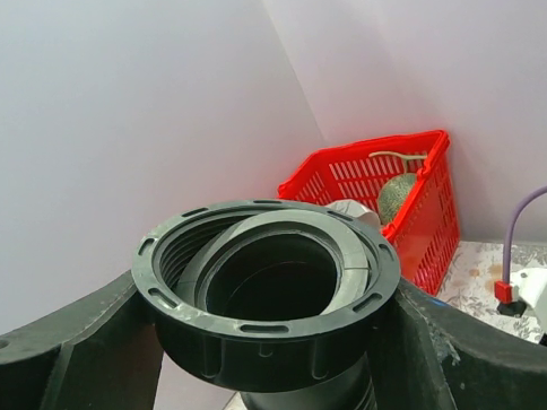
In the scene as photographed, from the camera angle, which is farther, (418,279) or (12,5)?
(418,279)

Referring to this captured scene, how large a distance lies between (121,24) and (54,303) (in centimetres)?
45.2

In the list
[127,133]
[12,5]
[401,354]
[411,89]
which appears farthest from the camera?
[411,89]

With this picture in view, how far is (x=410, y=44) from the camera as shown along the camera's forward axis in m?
0.77

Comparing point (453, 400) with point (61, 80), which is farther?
point (61, 80)

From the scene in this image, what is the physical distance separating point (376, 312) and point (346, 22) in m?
0.81

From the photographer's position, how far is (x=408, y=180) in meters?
0.82

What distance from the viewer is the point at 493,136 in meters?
0.78

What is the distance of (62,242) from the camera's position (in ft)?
2.18

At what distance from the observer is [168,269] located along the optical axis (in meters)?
0.12

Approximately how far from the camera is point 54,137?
2.152 feet

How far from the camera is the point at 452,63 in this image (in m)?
0.75

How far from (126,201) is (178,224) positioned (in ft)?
2.09

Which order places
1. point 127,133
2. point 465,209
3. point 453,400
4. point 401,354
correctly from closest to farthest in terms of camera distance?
point 453,400
point 401,354
point 127,133
point 465,209

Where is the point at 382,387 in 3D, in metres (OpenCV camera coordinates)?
(0.029, 0.049, 0.117)

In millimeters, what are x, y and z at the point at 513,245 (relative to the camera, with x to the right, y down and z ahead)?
(456, 77, 837)

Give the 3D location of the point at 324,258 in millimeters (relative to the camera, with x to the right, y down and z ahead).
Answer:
(15, 16, 130)

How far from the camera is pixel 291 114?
973 millimetres

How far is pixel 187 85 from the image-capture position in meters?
0.80

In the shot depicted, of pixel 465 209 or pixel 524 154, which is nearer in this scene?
pixel 524 154

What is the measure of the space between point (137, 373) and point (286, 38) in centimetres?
90.8

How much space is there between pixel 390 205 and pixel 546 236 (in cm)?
30.8

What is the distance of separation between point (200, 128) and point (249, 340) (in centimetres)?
76.5
